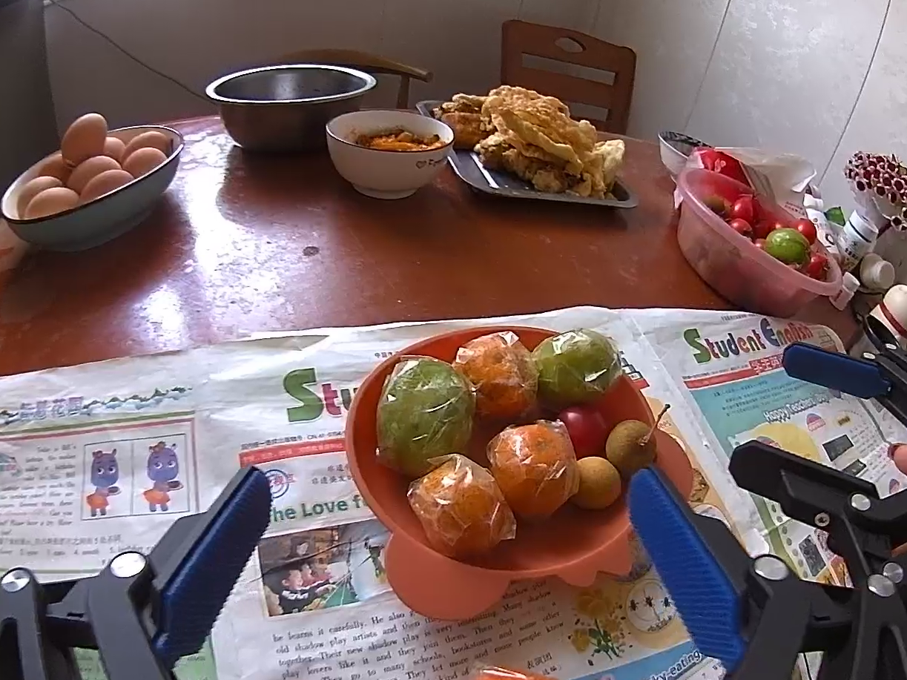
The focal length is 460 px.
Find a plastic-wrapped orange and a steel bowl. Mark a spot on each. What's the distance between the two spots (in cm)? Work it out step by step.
Plastic-wrapped orange: pixel (532, 459), depth ≈ 18.2 cm
Steel bowl: pixel (272, 107), depth ≈ 36.1 cm
Gap in the image plane ≈ 33.6 cm
Depth gap = 36.1 - 18.2 = 17.9 cm
Total distance = √(gap in the image plane² + depth gap²) = √(33.6² + 17.9²) = 38.1 cm
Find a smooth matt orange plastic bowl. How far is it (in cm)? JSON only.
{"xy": [578, 543], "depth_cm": 18.5}
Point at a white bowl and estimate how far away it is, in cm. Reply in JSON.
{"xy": [383, 174], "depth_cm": 35.4}
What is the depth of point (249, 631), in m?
0.15
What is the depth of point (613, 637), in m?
0.17
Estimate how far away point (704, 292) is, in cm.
38.0
